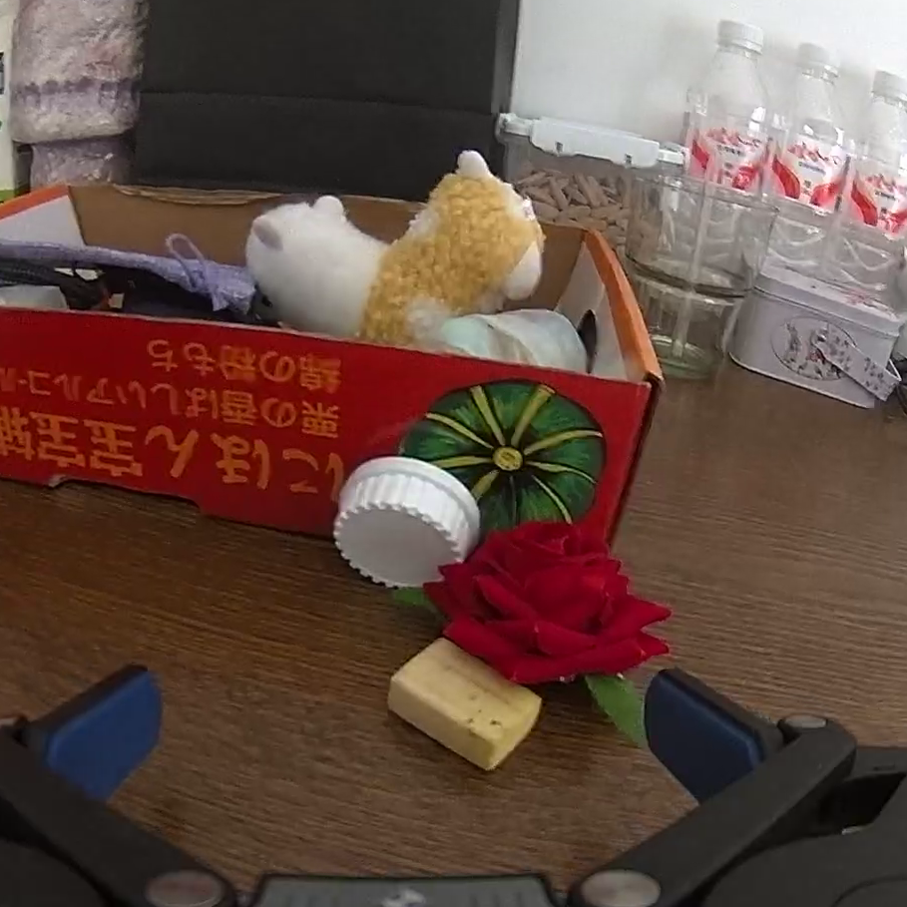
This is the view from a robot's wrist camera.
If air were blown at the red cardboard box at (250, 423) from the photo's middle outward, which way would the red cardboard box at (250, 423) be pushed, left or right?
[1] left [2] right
[1] left
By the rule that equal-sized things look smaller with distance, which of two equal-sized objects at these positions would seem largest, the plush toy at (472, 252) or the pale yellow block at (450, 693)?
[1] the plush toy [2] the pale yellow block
[2] the pale yellow block
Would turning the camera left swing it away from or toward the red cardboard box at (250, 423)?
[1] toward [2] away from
[1] toward
